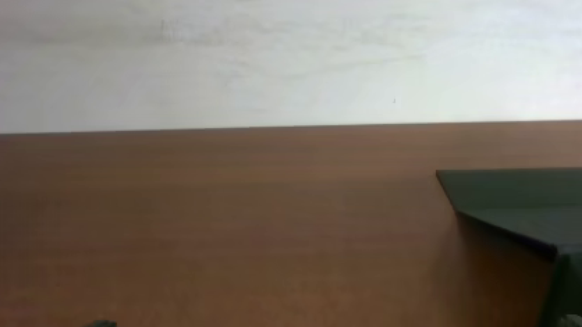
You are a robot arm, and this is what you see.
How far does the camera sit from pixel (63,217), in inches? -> 18.6 inches
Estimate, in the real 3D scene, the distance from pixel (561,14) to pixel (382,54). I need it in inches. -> 9.8 inches
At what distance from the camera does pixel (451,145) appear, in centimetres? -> 58.1 centimetres
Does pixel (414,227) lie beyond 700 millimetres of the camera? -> no
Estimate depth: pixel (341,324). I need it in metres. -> 0.325 metres
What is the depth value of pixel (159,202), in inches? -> 19.4 inches
